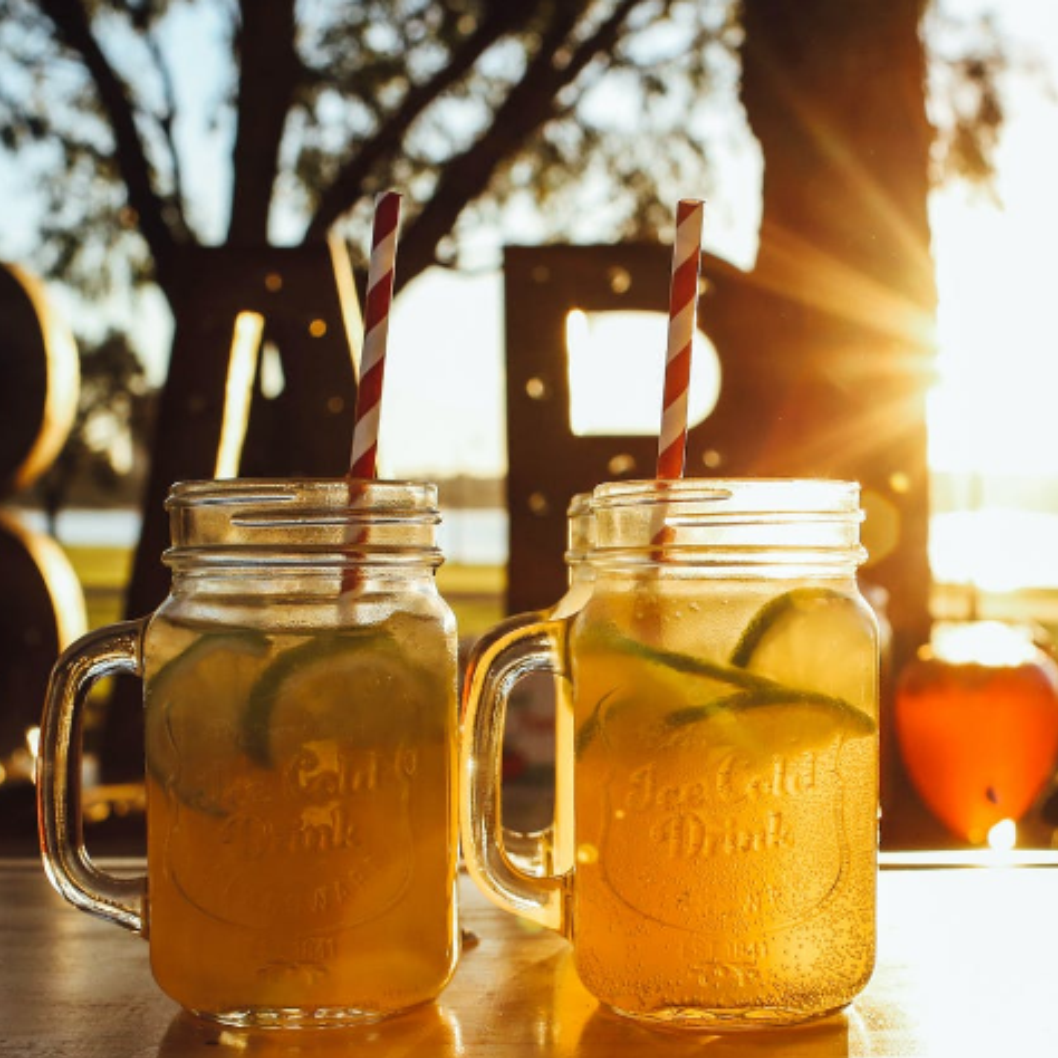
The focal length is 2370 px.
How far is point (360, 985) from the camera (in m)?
0.58
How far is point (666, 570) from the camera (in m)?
0.58
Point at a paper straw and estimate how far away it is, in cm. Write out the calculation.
Position in the image: (376, 340)
Edges: (362, 478), (389, 193)
Size in the image = √((389 - 362)² + (478 - 193)²) = 286 px
Actual size ≈ 7.3 cm
Distance from the camera = focal length · actual size / size in the image = 2370 · 7.3 / 286 = 60.5 cm
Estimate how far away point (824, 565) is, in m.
0.59
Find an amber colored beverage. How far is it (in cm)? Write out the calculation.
Position in the image: (724, 800)
Edges: (719, 1027), (724, 581)
Size in the image = √((724 - 719)² + (1027 - 581)²) = 446 px
Actual size ≈ 10.7 cm
Distance from the camera = focal length · actual size / size in the image = 2370 · 10.7 / 446 = 56.9 cm
